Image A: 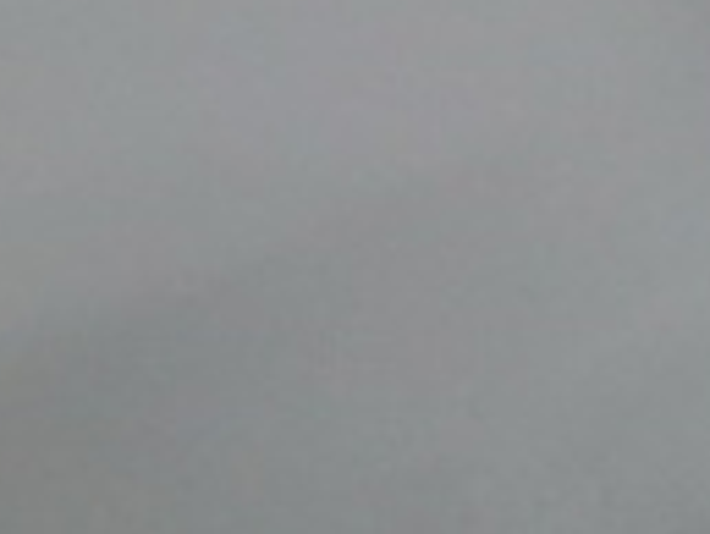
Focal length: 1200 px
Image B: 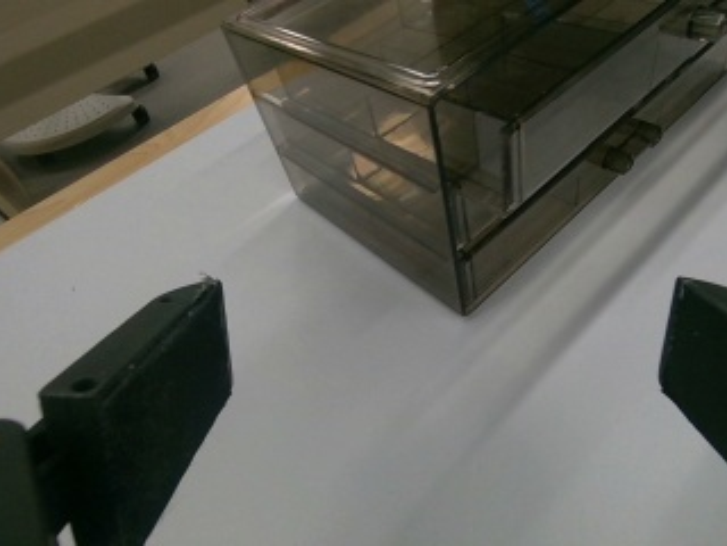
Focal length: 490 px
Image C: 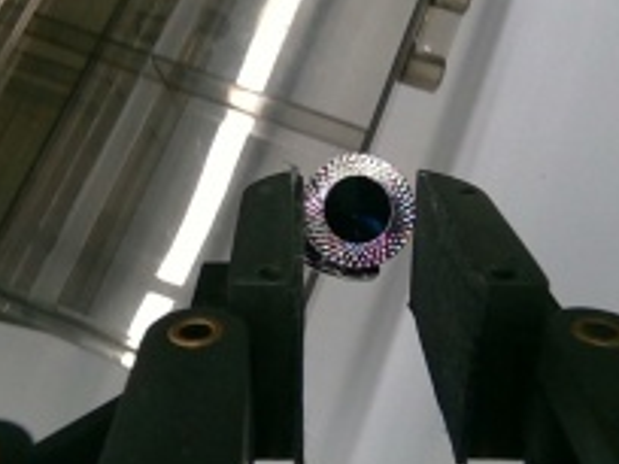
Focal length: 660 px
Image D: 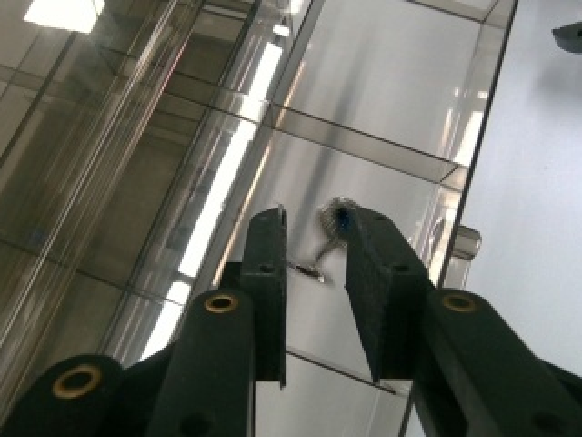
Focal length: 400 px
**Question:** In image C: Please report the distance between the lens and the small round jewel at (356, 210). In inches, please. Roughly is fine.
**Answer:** 4

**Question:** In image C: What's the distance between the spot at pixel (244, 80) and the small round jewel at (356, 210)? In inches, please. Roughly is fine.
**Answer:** 7

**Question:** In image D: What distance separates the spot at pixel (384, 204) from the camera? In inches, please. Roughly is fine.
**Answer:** 8

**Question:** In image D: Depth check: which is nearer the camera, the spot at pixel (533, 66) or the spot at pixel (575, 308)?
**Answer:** spot at pixel (575, 308)

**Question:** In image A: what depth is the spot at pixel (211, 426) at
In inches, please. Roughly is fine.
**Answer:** 6

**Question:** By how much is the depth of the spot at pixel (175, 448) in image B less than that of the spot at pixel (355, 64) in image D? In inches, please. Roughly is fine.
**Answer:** 6

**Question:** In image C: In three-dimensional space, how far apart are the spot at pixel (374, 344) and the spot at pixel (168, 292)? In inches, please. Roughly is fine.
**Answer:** 3

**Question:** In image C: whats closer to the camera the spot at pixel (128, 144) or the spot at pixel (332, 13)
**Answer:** spot at pixel (128, 144)

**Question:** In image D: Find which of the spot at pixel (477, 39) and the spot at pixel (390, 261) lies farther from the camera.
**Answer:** spot at pixel (477, 39)

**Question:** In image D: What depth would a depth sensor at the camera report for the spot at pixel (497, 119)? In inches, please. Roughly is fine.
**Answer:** 9

